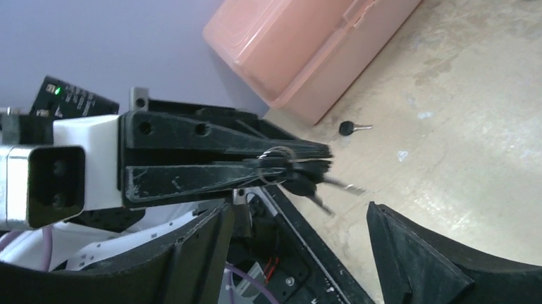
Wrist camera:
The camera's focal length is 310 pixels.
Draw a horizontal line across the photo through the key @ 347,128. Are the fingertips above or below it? below
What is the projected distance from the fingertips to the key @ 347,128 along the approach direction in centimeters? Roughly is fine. 31
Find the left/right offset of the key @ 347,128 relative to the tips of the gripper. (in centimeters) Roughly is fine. 8 right
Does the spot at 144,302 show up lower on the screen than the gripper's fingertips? yes
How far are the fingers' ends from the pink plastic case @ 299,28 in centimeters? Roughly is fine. 36
